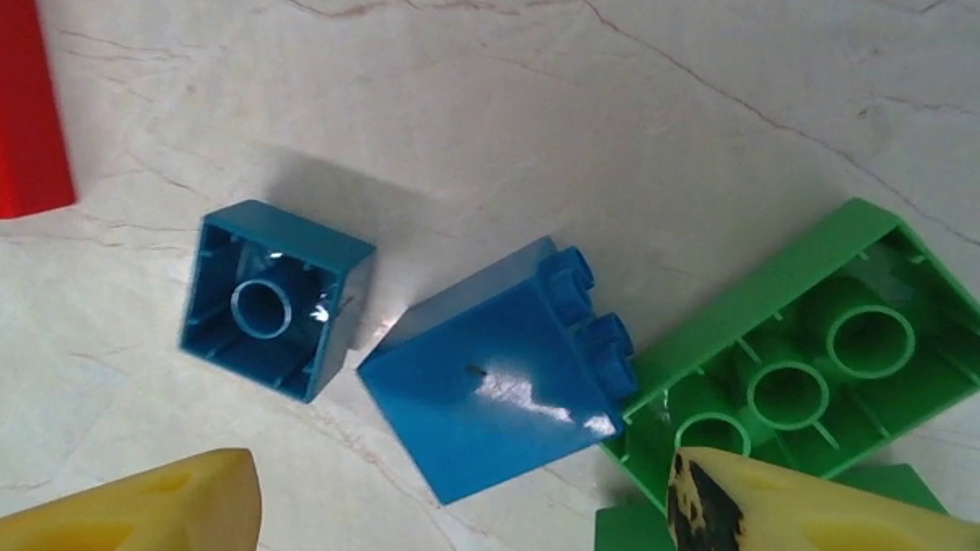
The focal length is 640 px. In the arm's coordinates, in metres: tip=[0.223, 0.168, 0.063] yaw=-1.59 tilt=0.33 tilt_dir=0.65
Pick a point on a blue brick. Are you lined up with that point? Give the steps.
Blue brick: pixel (498, 377)
Going straight down, the gripper lands at: (486, 414)
Error right in the image ≈ 0.002 m
Error up in the image ≈ 0.007 m
Image right, in the arm's axes = (cos(yaw), sin(yaw)) = (cos(-1.59), sin(-1.59)) = (-0.019, -1.000)
Image up, in the arm's axes = (-sin(yaw), cos(yaw)) = (1.000, -0.019)
Move = error right × image right + error up × image up = 0.002 × (-0.019, -1.000) + 0.007 × (1.000, -0.019) = (0.007, -0.002) m
Target = tip + move = (0.223, 0.168) + (0.007, -0.002) = (0.230, 0.166) m
Distance to move = √(0.007² + (-0.002)²) = 0.007 m
Lined up (within 0.02 m)? 0.007 < 0.02, so yes
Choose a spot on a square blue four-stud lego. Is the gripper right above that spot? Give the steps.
Square blue four-stud lego: pixel (281, 280)
Going straight down, the gripper lands at: (486, 414)
Error right in the image ≈ -0.043 m
Error up in the image ≈ 0.020 m
Image right, in the arm's axes = (cos(yaw), sin(yaw)) = (cos(-1.59), sin(-1.59)) = (-0.019, -1.000)
Image up, in the arm's axes = (-sin(yaw), cos(yaw)) = (1.000, -0.019)
Move = error right × image right + error up × image up = -0.043 × (-0.019, -1.000) + 0.020 × (1.000, -0.019) = (0.021, 0.043) m
Target = tip + move = (0.223, 0.168) + (0.021, 0.043) = (0.244, 0.211) m
Distance to move = √(0.021² + 0.043²) = 0.048 m
Lined up (within 0.02 m)? 0.048 ≥ 0.02, so no
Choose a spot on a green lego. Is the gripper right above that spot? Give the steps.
Green lego: pixel (844, 343)
Going straight down, the gripper lands at: (486, 414)
Error right in the image ≈ 0.062 m
Error up in the image ≈ 0.011 m
Image right, in the arm's axes = (cos(yaw), sin(yaw)) = (cos(-1.59), sin(-1.59)) = (-0.019, -1.000)
Image up, in the arm's axes = (-sin(yaw), cos(yaw)) = (1.000, -0.019)
Move = error right × image right + error up × image up = 0.062 × (-0.019, -1.000) + 0.011 × (1.000, -0.019) = (0.010, -0.062) m
Target = tip + move = (0.223, 0.168) + (0.010, -0.062) = (0.233, 0.106) m
Distance to move = √(0.010² + (-0.062)²) = 0.063 m
Lined up (within 0.02 m)? 0.063 ≥ 0.02, so no
